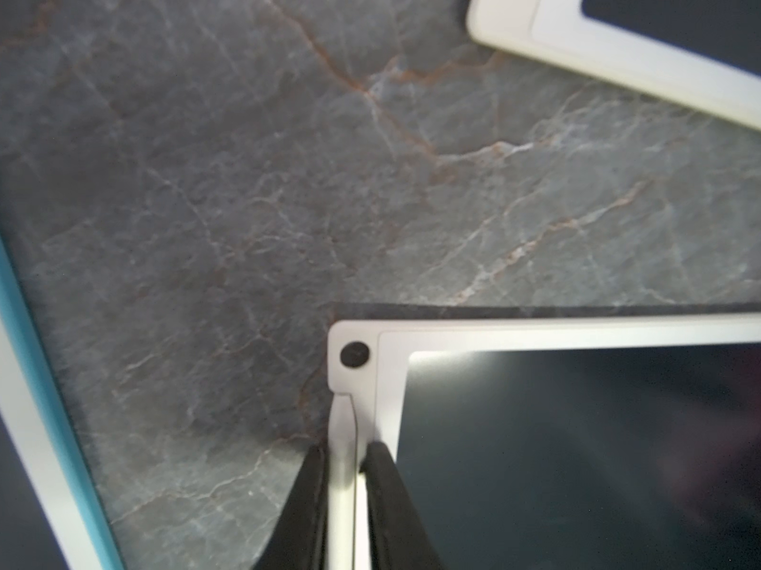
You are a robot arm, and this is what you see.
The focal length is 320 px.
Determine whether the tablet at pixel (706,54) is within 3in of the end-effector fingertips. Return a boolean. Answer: False
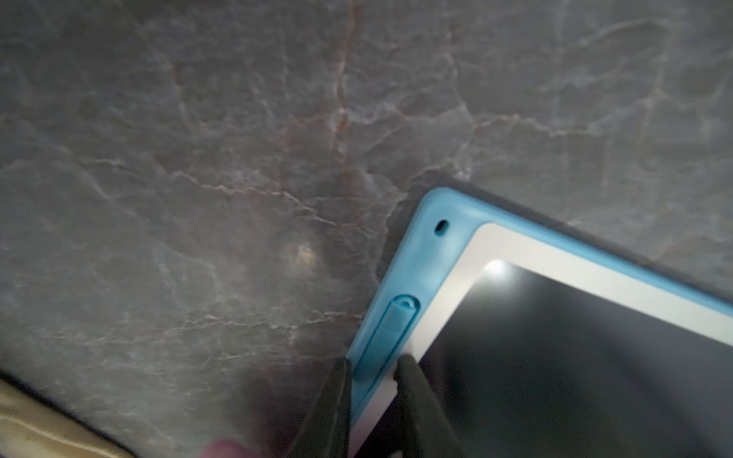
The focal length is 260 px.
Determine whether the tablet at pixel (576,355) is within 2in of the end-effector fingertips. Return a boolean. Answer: False
